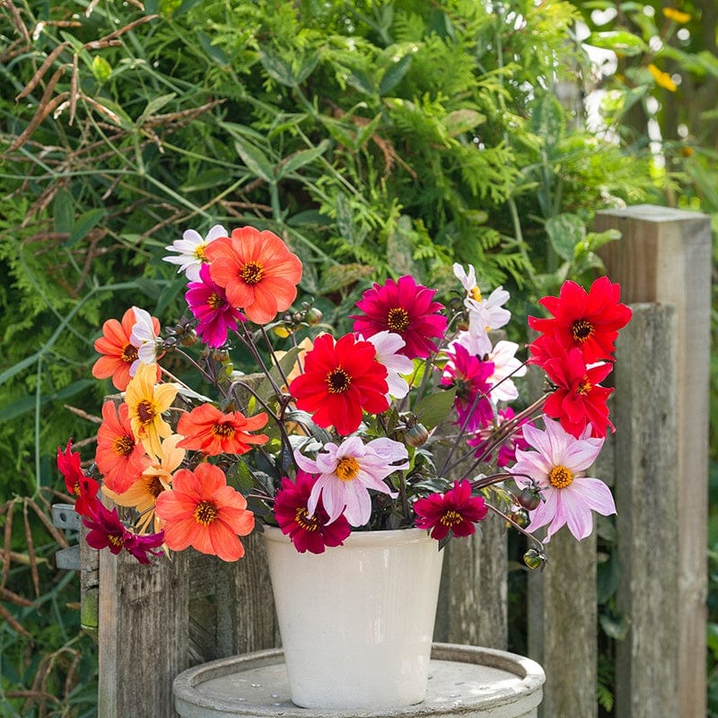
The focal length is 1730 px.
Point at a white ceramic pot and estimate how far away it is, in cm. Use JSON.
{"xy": [356, 618], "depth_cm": 176.1}
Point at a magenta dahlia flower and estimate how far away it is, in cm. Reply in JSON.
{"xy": [402, 315], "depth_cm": 171.9}
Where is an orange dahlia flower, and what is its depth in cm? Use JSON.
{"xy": [205, 513], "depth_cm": 167.6}
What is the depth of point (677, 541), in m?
2.547
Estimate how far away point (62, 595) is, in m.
2.233
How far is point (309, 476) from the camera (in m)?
1.683
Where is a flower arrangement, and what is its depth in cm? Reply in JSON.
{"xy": [340, 409], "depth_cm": 163.8}
